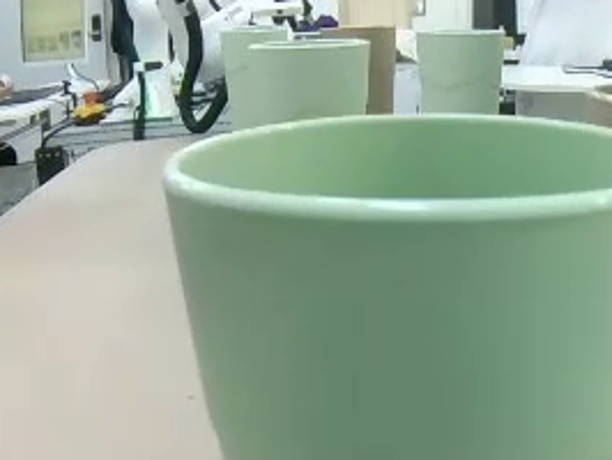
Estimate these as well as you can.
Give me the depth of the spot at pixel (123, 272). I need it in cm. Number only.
62.1
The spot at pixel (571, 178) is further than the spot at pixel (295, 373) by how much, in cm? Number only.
5.4
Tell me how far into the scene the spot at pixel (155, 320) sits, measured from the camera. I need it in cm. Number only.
51.5
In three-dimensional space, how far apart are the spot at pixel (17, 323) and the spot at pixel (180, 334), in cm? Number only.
12.7
